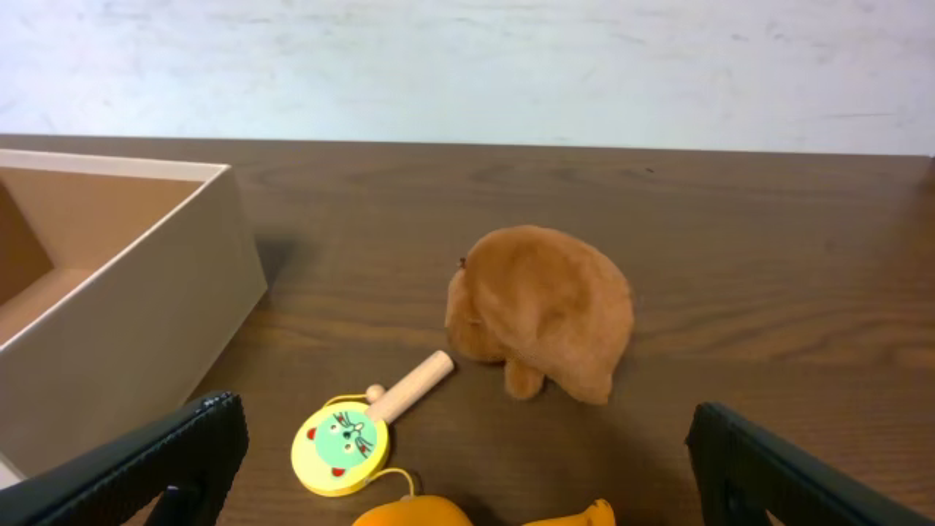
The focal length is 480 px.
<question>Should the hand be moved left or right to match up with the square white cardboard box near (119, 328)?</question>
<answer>Left.</answer>
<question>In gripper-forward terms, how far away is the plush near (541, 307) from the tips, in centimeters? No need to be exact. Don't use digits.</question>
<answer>Fourteen centimetres.</answer>
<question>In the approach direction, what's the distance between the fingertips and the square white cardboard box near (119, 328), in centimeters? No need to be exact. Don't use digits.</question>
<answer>Twelve centimetres.</answer>
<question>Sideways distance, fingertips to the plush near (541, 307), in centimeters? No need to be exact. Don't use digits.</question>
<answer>Four centimetres to the right.</answer>
